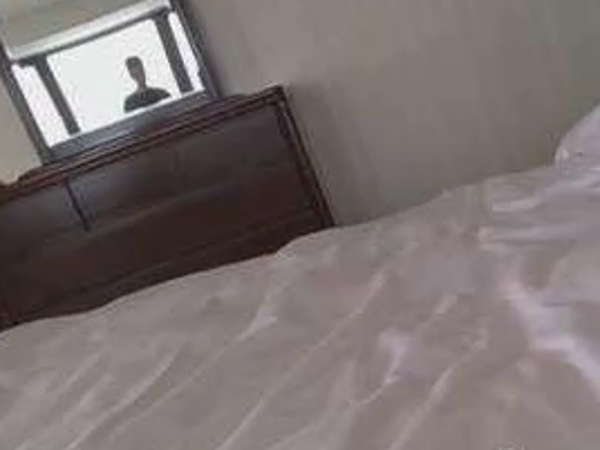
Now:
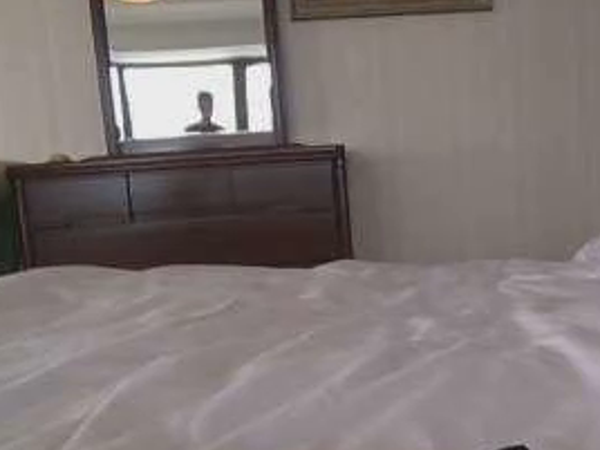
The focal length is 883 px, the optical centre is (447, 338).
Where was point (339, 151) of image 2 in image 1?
[278, 92]
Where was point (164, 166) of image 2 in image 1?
[102, 162]
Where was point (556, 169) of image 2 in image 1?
[511, 42]
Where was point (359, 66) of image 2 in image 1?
out of view
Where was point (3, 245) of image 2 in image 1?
out of view
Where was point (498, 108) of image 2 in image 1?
out of view
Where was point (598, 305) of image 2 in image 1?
out of view
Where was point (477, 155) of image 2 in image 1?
[425, 51]
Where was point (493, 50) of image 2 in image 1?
out of view
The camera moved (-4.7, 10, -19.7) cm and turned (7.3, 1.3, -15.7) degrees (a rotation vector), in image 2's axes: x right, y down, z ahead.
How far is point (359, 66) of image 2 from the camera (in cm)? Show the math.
Match in image 1: out of view, so can't triangulate
Depth ~ 352.2 cm
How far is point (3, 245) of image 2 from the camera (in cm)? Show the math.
Match in image 1: out of view, so can't triangulate
Depth ~ 328.6 cm
